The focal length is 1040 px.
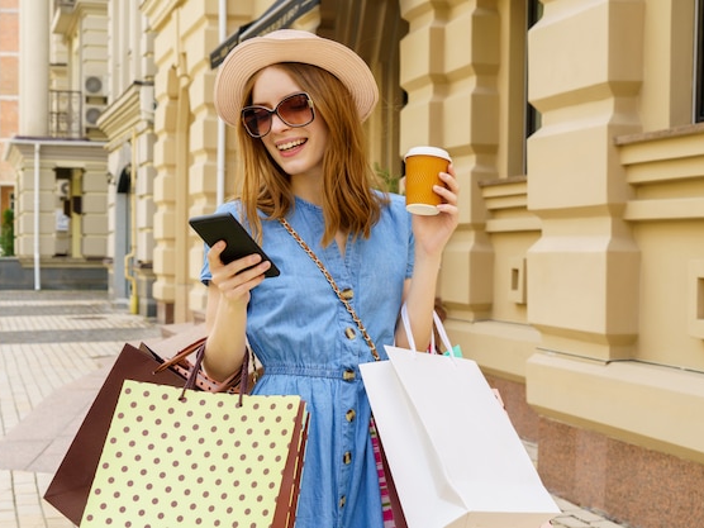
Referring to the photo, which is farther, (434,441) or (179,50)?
(179,50)

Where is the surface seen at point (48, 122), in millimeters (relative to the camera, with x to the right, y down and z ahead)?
(-8975, -4197, 30590)

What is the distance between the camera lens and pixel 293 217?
2264 mm

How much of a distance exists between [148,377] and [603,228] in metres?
3.53

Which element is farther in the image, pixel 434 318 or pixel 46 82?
pixel 46 82

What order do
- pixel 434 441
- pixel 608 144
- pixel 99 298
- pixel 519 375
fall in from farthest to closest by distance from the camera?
pixel 99 298
pixel 519 375
pixel 608 144
pixel 434 441

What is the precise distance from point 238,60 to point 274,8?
7666 mm

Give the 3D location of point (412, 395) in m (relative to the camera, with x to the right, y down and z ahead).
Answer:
(0.11, 0.25, 1.95)

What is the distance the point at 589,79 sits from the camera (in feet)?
17.3

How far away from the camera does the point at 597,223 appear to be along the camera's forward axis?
5261mm

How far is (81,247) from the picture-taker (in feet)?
95.8

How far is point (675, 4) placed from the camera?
498cm

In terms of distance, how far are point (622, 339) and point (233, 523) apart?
3566 mm

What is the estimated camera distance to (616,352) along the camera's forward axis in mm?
5145

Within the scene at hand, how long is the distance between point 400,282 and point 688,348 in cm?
288

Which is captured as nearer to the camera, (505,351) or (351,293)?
(351,293)

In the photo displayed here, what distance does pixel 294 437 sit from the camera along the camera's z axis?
1978mm

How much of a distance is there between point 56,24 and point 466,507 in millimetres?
31736

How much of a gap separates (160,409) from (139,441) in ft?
0.24

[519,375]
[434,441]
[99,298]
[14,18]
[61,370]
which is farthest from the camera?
[14,18]

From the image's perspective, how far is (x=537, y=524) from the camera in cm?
193

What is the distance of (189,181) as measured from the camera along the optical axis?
51.8ft

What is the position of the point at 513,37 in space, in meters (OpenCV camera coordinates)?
(1.11, -1.56, 7.17)
